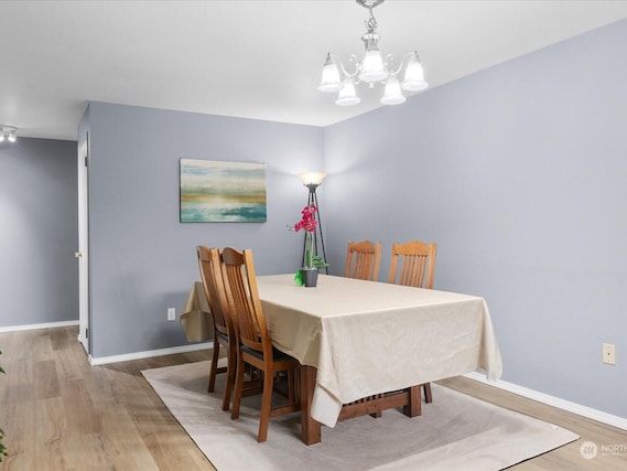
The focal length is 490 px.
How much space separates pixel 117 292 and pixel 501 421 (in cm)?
330

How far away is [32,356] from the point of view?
4515 mm

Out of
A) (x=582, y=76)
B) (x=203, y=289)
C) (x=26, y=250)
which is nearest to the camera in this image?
(x=582, y=76)

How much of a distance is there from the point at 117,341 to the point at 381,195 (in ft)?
9.04

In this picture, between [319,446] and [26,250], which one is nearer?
[319,446]

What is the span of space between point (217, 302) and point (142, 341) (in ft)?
5.54

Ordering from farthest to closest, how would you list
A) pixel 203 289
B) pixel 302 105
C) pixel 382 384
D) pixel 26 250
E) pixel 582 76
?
pixel 26 250
pixel 302 105
pixel 203 289
pixel 582 76
pixel 382 384

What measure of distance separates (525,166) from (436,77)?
990mm

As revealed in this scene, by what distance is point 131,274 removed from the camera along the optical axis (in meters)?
4.47

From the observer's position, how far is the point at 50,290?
590cm

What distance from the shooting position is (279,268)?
525 cm

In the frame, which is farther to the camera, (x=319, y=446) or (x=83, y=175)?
(x=83, y=175)

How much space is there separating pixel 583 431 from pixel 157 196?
12.4ft

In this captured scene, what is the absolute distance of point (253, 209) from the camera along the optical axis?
5.06m

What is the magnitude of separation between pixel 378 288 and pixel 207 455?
1.37 meters

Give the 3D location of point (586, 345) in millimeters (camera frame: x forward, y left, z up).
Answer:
(2957, -1646, -664)

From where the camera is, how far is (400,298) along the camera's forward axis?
8.70ft

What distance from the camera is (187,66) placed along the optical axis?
136 inches

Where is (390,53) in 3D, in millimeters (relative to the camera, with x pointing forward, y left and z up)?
(3189, -501, 1180)

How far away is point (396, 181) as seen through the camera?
445 cm

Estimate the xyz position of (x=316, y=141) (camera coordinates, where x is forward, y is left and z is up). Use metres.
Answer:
(5.50, -0.04, 1.05)

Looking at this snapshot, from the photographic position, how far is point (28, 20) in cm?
266

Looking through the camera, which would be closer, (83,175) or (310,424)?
(310,424)
